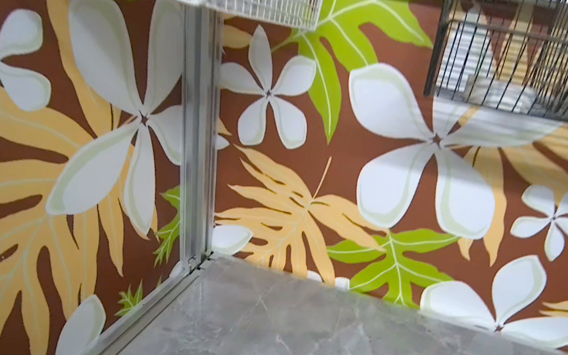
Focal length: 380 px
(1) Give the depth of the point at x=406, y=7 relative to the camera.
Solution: 45.5 centimetres from the camera.
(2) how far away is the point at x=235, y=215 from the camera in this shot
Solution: I'd say 60.2 centimetres.
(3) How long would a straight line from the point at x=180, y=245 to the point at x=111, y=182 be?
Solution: Close to 19.2 centimetres.
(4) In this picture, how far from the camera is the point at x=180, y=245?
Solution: Roughly 60.4 centimetres from the viewpoint.
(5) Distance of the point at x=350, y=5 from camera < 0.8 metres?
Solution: Yes
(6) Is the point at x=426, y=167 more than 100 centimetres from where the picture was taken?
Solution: No
